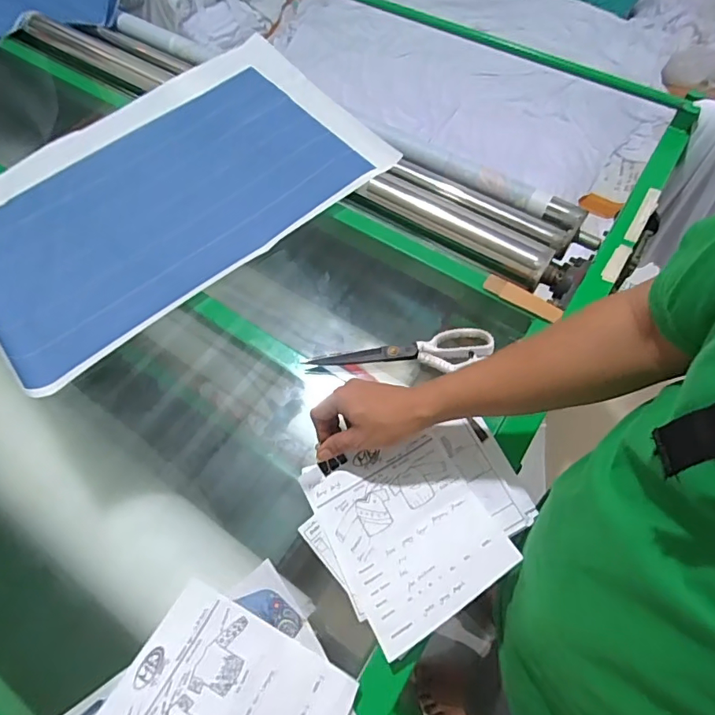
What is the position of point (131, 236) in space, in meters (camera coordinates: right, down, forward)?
(-0.350, -0.191, 0.766)

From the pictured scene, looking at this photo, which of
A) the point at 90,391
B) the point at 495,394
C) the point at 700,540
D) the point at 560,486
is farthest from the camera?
the point at 90,391

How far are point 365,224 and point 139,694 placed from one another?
620 millimetres

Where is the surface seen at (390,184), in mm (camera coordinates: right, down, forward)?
(54, -283, 776)

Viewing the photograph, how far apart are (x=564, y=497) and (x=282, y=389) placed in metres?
0.658

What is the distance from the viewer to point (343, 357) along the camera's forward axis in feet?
2.089

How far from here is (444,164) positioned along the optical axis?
920 millimetres

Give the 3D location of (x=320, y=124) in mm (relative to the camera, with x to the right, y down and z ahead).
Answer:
(-64, -406, 825)

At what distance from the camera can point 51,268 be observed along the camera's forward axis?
722mm

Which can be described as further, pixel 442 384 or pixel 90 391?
pixel 90 391

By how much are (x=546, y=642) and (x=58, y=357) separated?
2.147 feet

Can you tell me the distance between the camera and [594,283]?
2.195ft

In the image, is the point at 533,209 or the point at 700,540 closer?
the point at 700,540

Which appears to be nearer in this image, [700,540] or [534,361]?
[700,540]

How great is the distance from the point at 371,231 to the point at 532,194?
34.1 centimetres

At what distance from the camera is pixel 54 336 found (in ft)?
2.249

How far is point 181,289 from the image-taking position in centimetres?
74.1

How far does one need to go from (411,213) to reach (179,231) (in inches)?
14.60

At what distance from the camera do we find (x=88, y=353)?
68.4 centimetres

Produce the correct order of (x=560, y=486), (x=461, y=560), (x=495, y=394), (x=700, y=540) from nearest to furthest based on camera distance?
(x=700, y=540)
(x=560, y=486)
(x=495, y=394)
(x=461, y=560)

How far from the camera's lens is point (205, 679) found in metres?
0.496

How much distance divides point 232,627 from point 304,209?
56.8 centimetres

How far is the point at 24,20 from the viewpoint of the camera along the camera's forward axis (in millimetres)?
973
